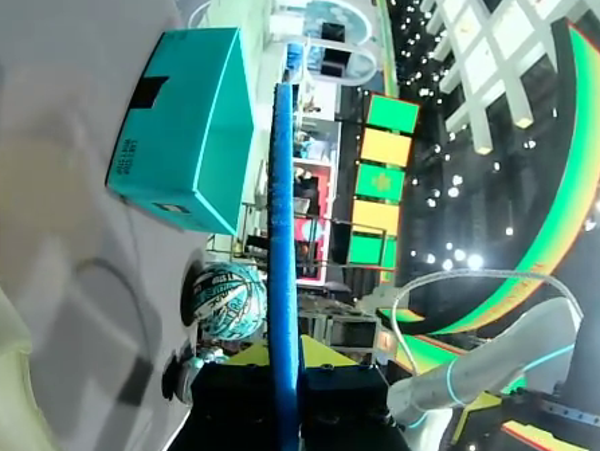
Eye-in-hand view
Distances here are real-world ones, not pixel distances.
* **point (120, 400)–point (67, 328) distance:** 0.21 metres
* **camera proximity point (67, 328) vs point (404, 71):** Point (67, 328)
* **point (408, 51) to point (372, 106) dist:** 3.11 metres
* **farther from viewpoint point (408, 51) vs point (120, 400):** Point (408, 51)
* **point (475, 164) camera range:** 5.17 metres
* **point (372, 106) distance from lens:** 6.50 metres
